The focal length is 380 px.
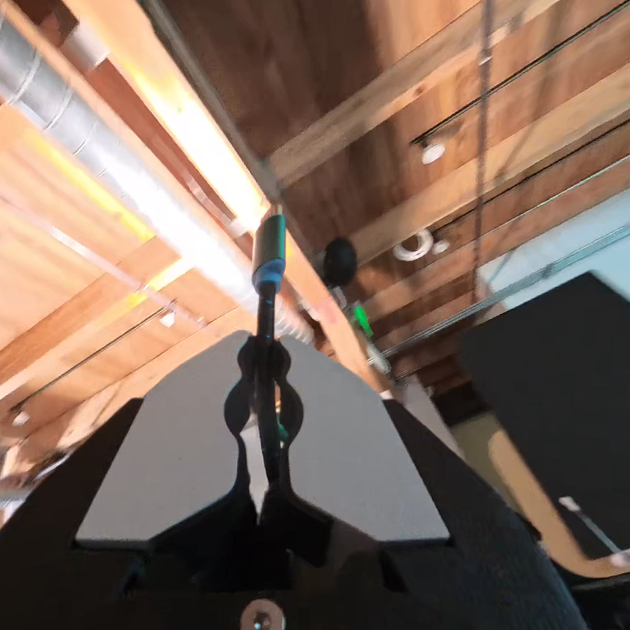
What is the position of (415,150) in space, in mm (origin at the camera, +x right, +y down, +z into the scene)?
(748, -1269, 3368)

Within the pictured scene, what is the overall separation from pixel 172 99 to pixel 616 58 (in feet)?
11.834

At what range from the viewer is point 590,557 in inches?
20.90

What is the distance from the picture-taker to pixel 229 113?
2.495 metres

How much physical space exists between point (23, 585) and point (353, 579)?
0.050 metres

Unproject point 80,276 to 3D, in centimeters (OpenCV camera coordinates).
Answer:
(-191.4, -29.7, 287.4)

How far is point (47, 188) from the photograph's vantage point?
2311mm

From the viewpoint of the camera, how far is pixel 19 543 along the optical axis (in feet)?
0.170

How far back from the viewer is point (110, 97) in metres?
1.902

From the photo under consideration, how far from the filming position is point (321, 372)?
0.103 metres

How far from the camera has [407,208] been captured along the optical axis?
12.262 ft

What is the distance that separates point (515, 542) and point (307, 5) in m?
2.747

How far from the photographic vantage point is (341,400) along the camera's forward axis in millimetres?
93

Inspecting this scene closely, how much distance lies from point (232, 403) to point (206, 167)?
6.092ft

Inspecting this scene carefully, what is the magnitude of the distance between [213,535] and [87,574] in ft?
0.069

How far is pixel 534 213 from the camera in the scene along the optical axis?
469.7 cm

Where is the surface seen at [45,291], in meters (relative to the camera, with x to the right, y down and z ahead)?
(-2.211, -0.178, 2.846)
